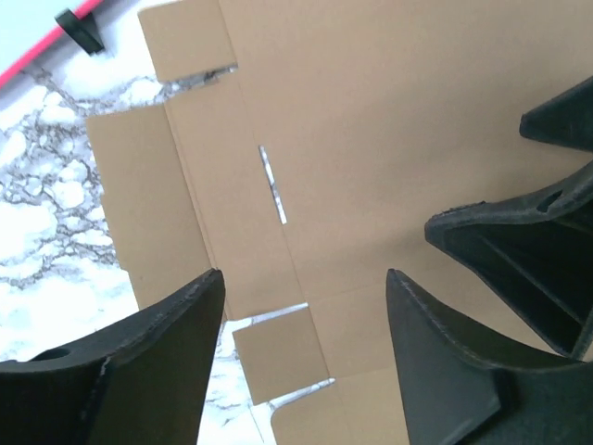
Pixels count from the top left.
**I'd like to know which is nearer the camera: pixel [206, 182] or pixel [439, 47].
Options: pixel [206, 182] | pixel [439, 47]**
pixel [439, 47]

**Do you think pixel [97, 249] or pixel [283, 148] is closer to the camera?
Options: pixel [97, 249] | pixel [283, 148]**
pixel [283, 148]

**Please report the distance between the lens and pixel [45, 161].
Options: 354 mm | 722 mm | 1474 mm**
354 mm

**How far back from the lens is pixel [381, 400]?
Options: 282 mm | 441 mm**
282 mm

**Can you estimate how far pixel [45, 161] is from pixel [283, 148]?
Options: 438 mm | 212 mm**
212 mm

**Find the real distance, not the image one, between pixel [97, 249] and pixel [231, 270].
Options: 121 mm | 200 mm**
121 mm

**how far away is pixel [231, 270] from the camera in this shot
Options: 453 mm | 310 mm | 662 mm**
310 mm

